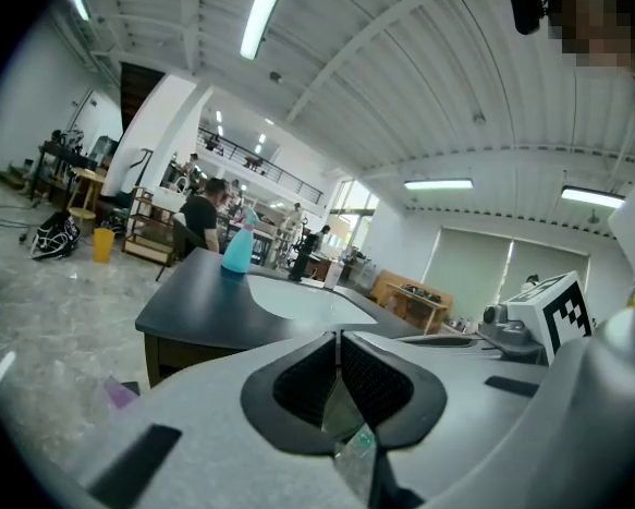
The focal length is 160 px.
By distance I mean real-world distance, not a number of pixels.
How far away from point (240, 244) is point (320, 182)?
5.486 meters

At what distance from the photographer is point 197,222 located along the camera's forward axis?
1267 mm

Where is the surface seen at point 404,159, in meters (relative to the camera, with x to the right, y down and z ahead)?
(1.519, -1.695, 2.436)

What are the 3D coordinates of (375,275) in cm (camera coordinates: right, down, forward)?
(170.9, 62.5, 469.0)

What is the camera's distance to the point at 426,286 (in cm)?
349.3

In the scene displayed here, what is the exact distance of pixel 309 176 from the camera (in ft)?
17.753

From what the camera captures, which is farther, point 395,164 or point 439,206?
point 439,206

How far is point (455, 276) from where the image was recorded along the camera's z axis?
119.22 inches

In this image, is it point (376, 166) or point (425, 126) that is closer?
point (425, 126)

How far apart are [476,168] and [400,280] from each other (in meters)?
3.099

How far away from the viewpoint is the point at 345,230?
508.7 cm

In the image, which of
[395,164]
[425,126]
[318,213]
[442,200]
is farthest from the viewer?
[318,213]

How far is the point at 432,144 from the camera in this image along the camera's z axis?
5.805ft

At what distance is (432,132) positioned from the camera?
157.5 cm

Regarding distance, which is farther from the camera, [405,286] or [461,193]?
[405,286]

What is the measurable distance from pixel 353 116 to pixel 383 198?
88.78 inches

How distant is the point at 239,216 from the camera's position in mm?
2366

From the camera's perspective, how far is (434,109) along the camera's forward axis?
1249 mm

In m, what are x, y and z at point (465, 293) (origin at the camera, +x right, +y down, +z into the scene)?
(3.212, 0.889, 2.753)

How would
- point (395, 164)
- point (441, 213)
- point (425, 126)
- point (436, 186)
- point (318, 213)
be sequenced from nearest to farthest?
point (425, 126) < point (436, 186) < point (395, 164) < point (441, 213) < point (318, 213)

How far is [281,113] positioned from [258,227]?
203.2 cm

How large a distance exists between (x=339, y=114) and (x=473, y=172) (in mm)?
2304

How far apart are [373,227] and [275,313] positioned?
5.359m
